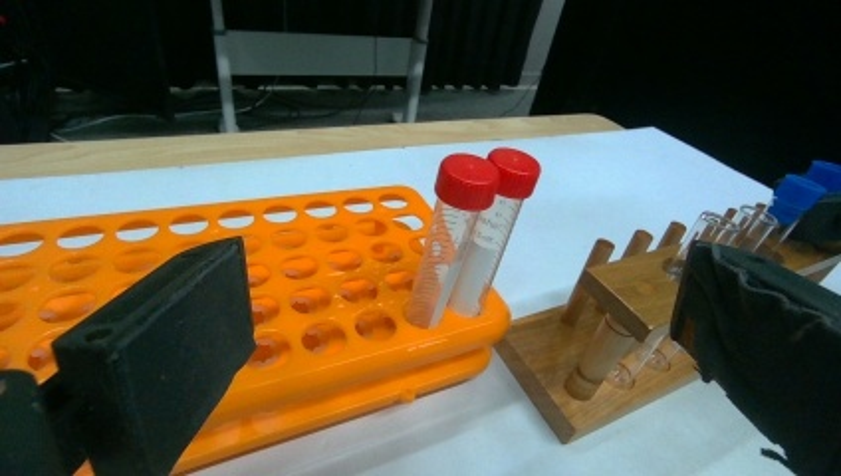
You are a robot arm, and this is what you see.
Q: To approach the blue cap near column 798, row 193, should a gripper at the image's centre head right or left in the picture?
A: right
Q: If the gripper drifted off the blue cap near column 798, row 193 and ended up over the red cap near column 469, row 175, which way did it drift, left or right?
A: left
